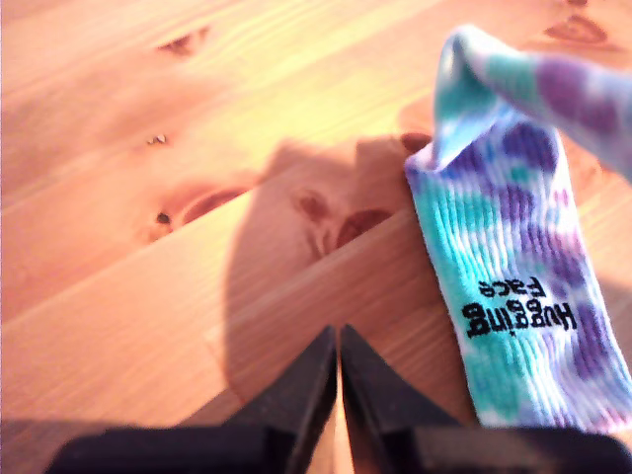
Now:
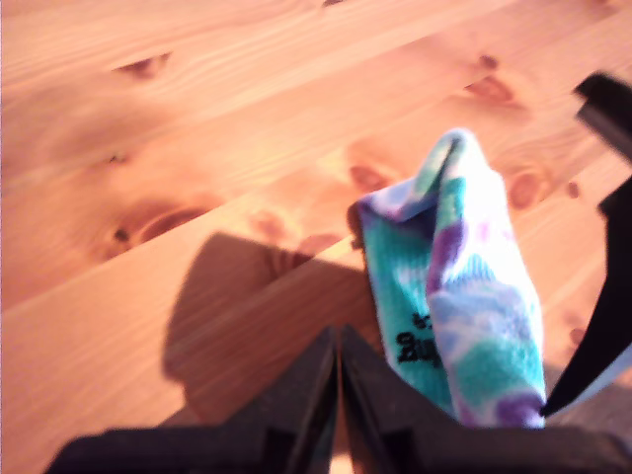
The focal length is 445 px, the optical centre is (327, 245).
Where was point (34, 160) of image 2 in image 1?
[81, 146]
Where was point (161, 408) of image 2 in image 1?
[203, 389]
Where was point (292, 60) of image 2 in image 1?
[339, 19]
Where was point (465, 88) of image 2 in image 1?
[545, 31]
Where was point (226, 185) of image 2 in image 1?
[267, 161]
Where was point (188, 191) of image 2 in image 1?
[228, 169]
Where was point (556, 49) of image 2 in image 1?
out of view
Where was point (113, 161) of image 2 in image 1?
[155, 143]
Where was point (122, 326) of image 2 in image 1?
[165, 309]
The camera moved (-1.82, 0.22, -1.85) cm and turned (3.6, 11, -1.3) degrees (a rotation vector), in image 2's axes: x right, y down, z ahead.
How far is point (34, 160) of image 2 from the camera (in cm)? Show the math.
Match in image 1: (81, 146)
Lens distortion: small
With the camera's turn undone = (81, 146) rotated by (-3.6, -11, 1.3) degrees = (-39, 156)
Parallax in x = -39 - 34 = -73 px
Pixels from centre = -39 - 327 = -366 px
Depth = (focal length * move right - pixels from centre * move ahead) / parallax = (445 * (-1.82) - (-366) * (-1.85)) / (-73) = (-809.9 - 677.1) / (-73) = -1487 / (-73) = 20.4 cm
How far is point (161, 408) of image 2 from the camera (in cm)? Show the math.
Match in image 1: (203, 389)
Lens distortion: small
With the camera's turn undone = (203, 389) rotated by (-3.6, -11, 1.3) degrees = (96, 429)
Parallax in x = 96 - 161 = -65 px
Pixels from centre = 96 - 327 = -231 px
Depth = (focal length * move right - pixels from centre * move ahead) / parallax = (445 * (-1.82) - (-231) * (-1.85)) / (-65) = (-809.9 - 427.35) / (-65) = -1237.25 / (-65) = 19.0 cm
